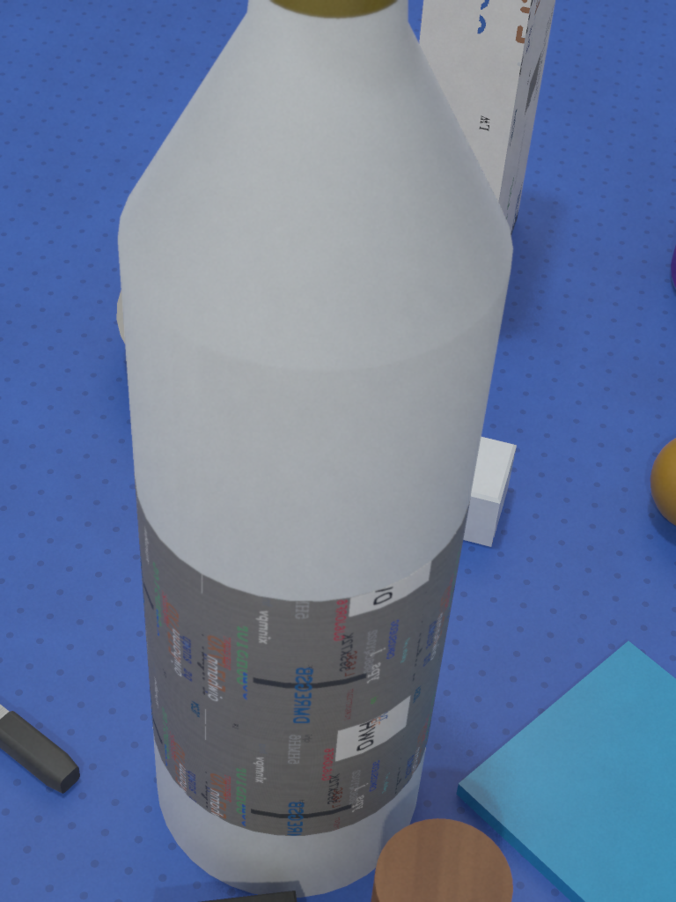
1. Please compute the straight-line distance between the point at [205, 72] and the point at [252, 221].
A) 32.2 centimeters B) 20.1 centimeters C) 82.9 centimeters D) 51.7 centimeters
D
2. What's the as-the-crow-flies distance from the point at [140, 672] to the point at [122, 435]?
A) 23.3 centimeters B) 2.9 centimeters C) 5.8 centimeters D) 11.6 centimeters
D
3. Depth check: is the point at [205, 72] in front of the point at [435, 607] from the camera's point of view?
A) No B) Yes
A
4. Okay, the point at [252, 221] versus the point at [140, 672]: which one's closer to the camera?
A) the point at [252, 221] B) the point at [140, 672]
A
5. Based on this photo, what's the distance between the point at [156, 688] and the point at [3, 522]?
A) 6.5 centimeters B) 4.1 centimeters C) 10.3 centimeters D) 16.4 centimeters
D
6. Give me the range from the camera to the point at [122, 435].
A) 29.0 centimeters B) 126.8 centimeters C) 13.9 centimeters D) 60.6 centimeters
D
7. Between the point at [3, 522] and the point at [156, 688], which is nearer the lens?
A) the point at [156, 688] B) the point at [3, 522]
A
